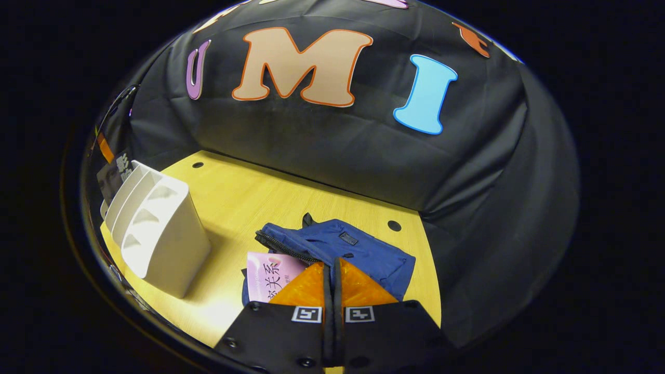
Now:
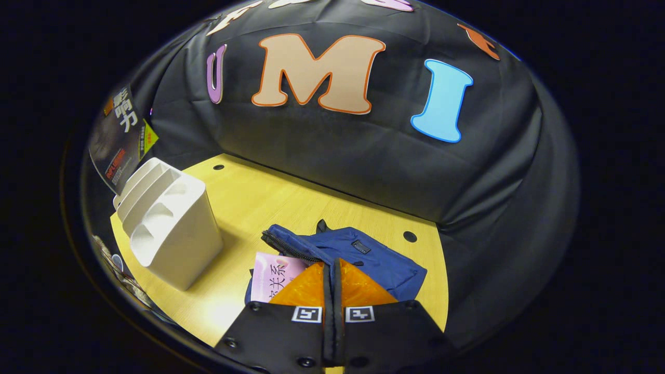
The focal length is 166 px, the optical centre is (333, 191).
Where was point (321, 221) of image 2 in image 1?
[306, 215]
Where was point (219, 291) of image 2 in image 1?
[215, 295]
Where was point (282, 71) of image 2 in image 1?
[265, 65]
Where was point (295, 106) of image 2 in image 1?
[277, 100]
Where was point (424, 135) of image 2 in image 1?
[407, 128]
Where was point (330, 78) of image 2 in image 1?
[314, 71]
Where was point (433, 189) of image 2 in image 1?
[414, 179]
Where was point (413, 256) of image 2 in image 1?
[399, 244]
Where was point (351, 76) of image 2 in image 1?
[335, 69]
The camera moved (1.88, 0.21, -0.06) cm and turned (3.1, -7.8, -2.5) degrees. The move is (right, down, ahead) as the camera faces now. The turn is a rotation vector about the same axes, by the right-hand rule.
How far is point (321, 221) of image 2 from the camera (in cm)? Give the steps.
Same point in image 1: (306, 215)
Lens distortion: small
Corrected for the turn = (306, 215) rotated by (-3.1, 7.8, 2.5) degrees = (327, 223)
Parallax in x = 327 - 321 = 6 px, too small to triangulate
Estimated depth ≈ 47.4 cm
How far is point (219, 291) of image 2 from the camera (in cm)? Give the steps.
Same point in image 1: (215, 295)
Lens distortion: too large to triangulate
Estimated depth ≈ 21.9 cm
